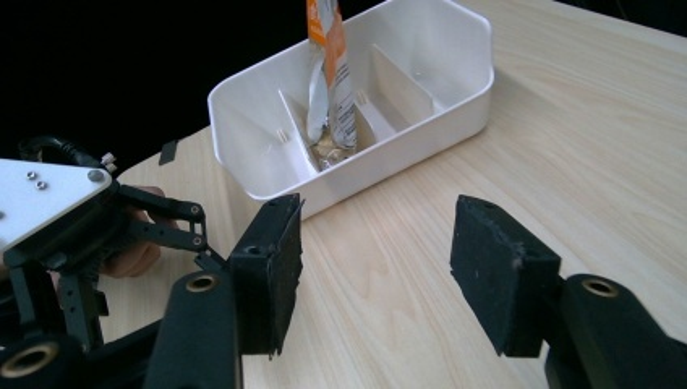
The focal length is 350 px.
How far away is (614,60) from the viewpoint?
32.7 cm

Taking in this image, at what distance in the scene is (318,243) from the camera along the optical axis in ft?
0.984

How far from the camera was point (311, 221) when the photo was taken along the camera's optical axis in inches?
12.57

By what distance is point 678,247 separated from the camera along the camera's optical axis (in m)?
0.211

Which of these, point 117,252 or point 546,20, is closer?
point 117,252

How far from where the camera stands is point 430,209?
11.25 inches

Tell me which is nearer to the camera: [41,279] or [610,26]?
[41,279]

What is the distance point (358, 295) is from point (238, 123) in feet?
0.711

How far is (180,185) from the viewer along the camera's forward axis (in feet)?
1.391

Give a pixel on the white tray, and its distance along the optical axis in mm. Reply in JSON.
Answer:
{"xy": [422, 132], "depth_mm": 284}

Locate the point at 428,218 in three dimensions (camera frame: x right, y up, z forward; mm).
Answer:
(68, -19, 281)

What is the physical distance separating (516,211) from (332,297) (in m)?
0.150

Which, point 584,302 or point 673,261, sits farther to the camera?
point 673,261

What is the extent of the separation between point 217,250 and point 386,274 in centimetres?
16.8

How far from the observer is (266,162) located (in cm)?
38.4

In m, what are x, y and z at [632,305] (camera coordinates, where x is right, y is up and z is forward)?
(0.050, -0.019, 0.061)

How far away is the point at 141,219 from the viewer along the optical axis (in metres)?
0.235

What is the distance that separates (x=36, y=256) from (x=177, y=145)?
0.310m
